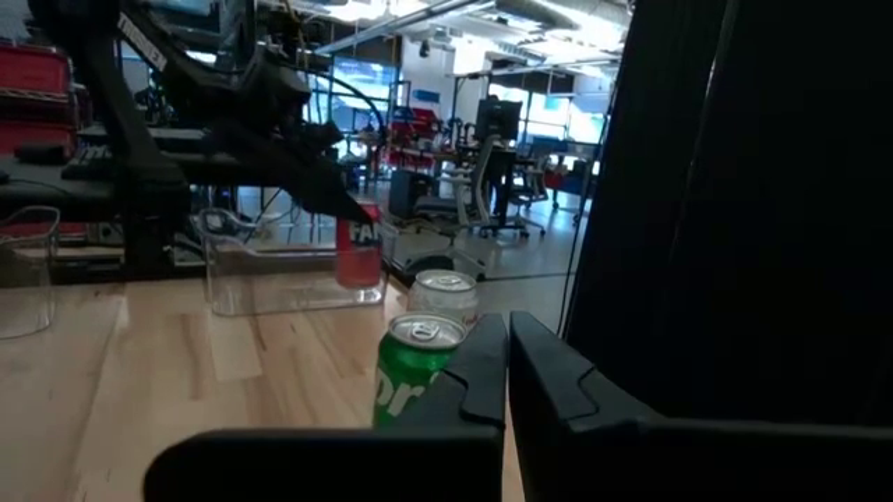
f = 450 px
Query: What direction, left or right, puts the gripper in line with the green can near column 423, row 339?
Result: left
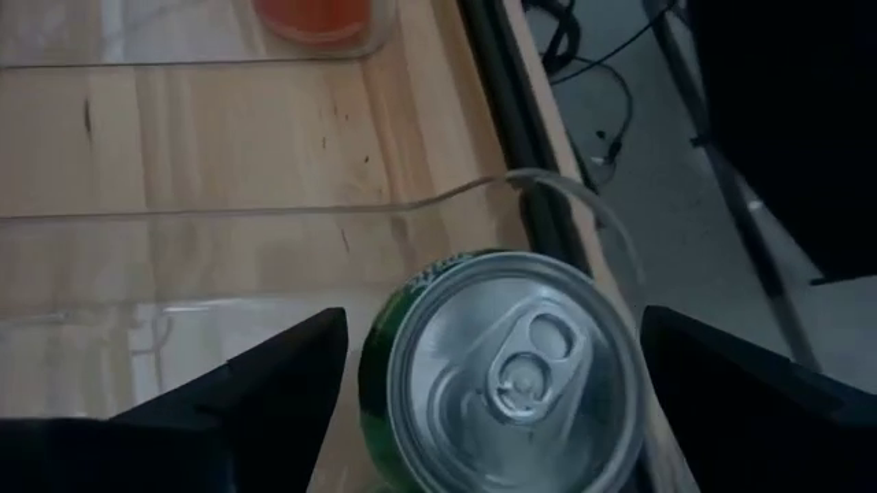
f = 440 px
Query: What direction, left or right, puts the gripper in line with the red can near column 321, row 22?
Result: left
